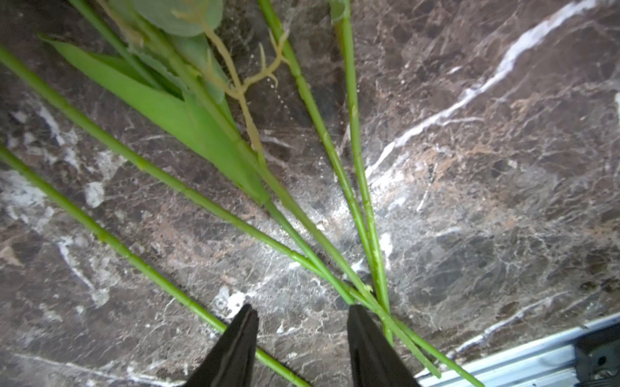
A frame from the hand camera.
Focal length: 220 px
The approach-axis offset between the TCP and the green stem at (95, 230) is 5 cm.
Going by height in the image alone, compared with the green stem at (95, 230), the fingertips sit lower.
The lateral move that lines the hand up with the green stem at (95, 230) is 13 cm left.
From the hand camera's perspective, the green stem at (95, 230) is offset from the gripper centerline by 1 cm up.
